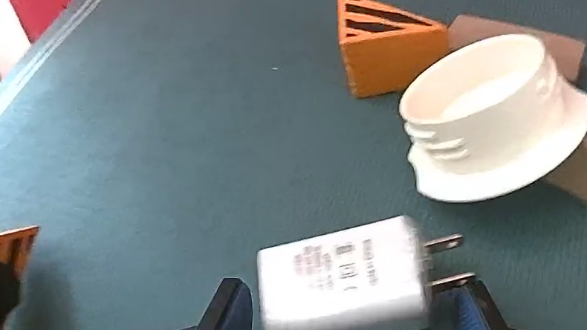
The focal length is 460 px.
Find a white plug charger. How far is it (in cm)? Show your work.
Position in the image: (358, 284)
Edges: (260, 309), (429, 267)
Size in the image = sqrt((429 - 260)^2 + (309 - 267)^2) = 174 px
Real size: about 4.7 cm
Depth = focal length * real size / size in the image = 460 * 4.7 / 174 = 12.4 cm
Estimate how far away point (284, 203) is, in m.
0.17
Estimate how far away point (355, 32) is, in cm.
17.4
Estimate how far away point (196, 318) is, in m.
0.14
